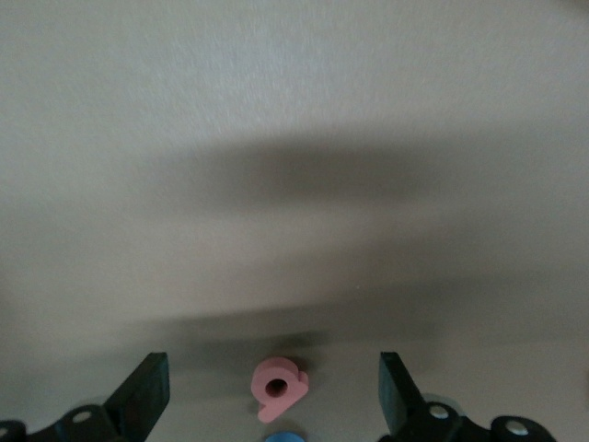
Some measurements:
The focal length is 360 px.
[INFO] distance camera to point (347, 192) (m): 0.160
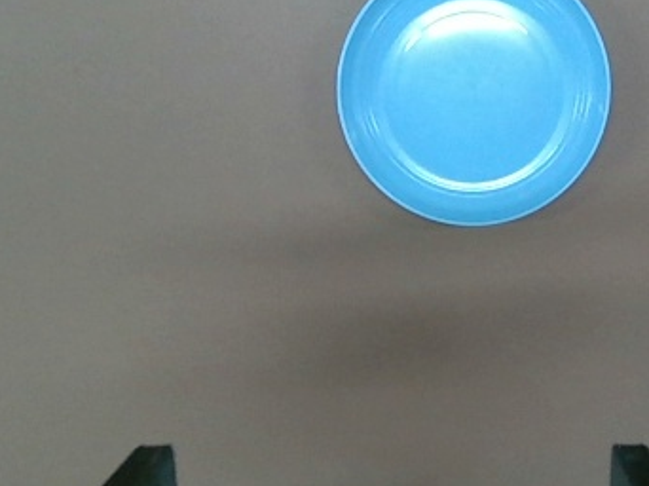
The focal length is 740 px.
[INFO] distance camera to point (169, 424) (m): 0.642
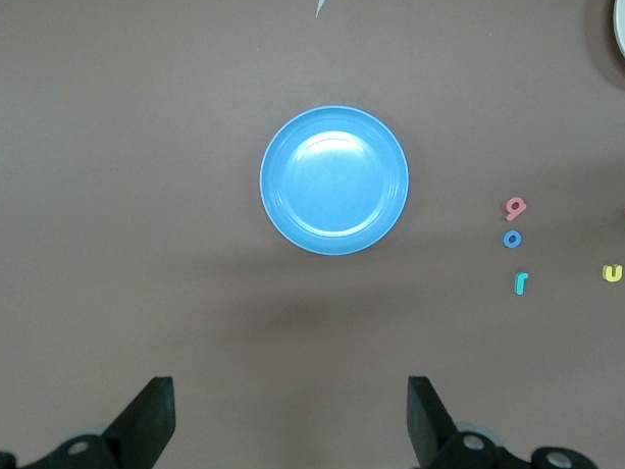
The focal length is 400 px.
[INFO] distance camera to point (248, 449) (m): 0.624
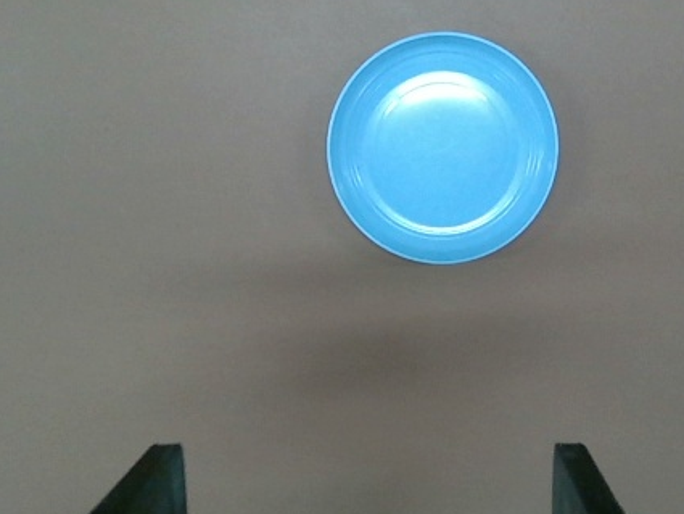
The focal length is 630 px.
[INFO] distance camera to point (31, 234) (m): 0.605
